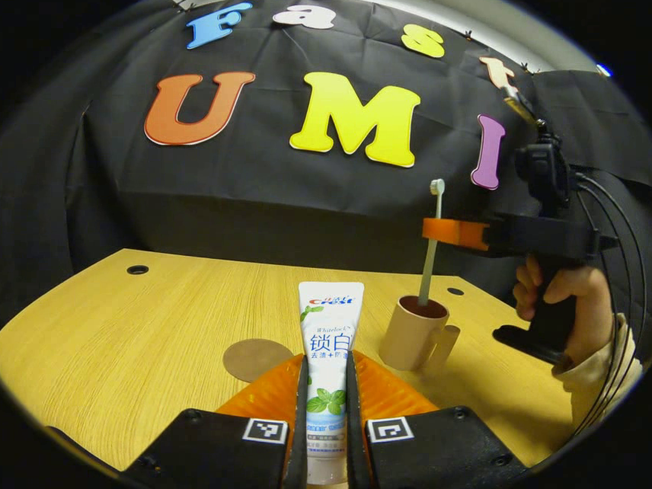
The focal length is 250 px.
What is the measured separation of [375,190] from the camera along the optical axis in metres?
0.601

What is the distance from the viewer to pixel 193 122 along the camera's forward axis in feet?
1.538

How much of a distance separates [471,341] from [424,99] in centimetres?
71.1

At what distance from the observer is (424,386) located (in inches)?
9.03

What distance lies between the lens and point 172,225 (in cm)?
52.2

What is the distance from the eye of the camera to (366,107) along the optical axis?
21.30 inches

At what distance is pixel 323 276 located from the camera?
57.5cm

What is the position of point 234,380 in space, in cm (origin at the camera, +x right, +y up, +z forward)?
(-9.9, -16.3, 20.9)

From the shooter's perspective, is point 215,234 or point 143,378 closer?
point 143,378

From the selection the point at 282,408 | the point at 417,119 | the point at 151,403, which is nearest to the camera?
the point at 282,408

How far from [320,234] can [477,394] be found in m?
0.509

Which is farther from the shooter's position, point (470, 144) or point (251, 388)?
point (470, 144)

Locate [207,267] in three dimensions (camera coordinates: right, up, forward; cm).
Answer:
(-27.0, -5.7, 50.7)

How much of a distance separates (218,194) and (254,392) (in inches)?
21.29

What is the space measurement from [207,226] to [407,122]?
1.994 ft

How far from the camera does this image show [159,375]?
17.9cm

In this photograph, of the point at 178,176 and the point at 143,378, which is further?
the point at 178,176

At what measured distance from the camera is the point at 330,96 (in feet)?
1.705

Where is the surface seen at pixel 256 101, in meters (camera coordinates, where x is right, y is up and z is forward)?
(-0.173, 0.408, 0.494)

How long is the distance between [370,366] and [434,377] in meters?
0.213

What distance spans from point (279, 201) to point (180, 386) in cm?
48.2

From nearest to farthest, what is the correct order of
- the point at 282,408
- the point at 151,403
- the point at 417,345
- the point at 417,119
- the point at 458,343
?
the point at 282,408
the point at 151,403
the point at 417,345
the point at 458,343
the point at 417,119

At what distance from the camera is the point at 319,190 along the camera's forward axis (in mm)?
578
